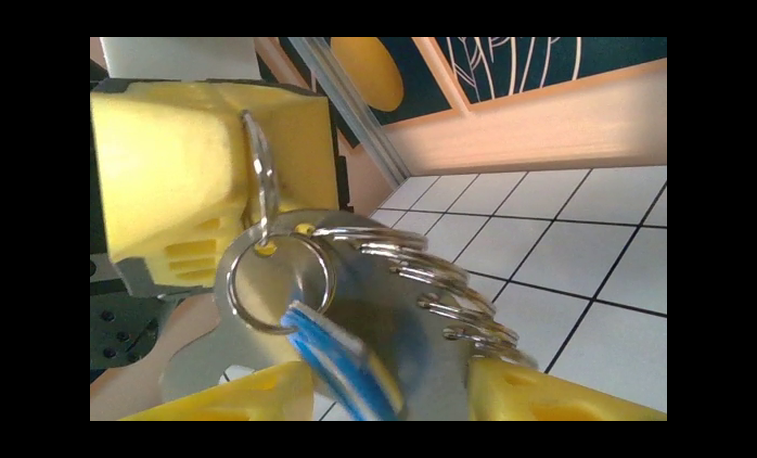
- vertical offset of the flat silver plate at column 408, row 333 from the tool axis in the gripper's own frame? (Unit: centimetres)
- Offset is 1.7 cm up.
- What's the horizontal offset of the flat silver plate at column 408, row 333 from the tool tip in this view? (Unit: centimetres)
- Roughly 0.3 cm to the right for the flat silver plate at column 408, row 333.
